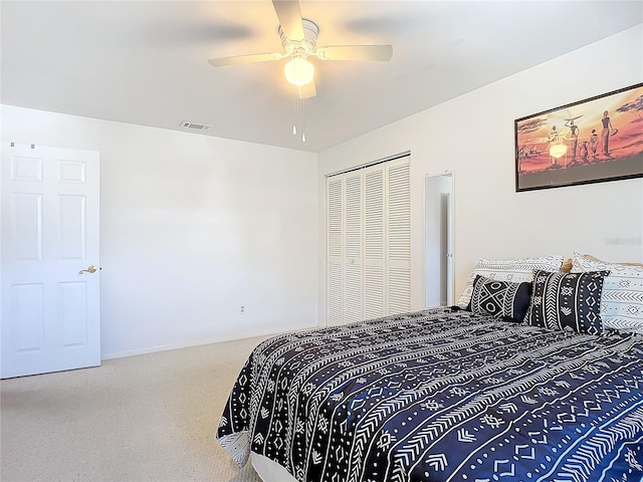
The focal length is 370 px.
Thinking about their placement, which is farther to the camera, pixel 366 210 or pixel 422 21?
pixel 366 210

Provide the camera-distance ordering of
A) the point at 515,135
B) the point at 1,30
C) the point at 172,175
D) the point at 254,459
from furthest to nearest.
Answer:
the point at 172,175
the point at 515,135
the point at 1,30
the point at 254,459

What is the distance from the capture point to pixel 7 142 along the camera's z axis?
3439mm

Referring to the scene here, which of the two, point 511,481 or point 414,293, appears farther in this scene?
point 414,293

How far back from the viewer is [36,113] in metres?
3.58

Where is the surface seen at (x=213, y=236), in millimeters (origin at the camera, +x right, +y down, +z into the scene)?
(-1334, -56, 4516)

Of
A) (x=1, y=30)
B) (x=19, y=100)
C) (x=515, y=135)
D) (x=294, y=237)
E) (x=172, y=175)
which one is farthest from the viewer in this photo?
(x=294, y=237)

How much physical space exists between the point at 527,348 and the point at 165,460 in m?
1.99

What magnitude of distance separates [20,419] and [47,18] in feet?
8.42

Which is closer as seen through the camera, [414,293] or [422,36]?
[422,36]

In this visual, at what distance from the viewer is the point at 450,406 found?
1102 millimetres

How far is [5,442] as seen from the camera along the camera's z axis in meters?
2.19

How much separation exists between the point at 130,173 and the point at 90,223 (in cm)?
72

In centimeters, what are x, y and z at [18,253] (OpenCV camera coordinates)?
(-278, 12, 335)

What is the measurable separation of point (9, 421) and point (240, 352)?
1.97 m

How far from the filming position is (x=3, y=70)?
274 cm

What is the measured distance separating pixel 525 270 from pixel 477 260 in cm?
59

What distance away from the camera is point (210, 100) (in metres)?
3.36

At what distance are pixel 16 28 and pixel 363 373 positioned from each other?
2.80m

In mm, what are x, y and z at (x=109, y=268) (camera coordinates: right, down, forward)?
(-2271, 295, 3908)

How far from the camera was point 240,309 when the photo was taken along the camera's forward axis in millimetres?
4688

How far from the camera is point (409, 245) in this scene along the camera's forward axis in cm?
387

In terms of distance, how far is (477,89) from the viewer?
309 cm
